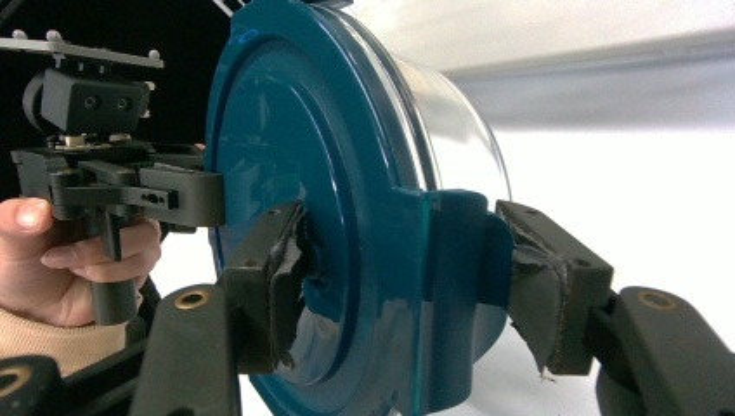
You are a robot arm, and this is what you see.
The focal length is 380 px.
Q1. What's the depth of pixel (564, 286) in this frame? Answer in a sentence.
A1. Pixel (564, 286) is at a depth of 6.8 cm.

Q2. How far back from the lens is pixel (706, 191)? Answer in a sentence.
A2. The z-distance from the camera to pixel (706, 191) is 15.8 cm.

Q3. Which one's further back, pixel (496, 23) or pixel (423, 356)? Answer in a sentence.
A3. Seen from the camera, of pixel (496, 23) and pixel (423, 356) the further one is pixel (496, 23).

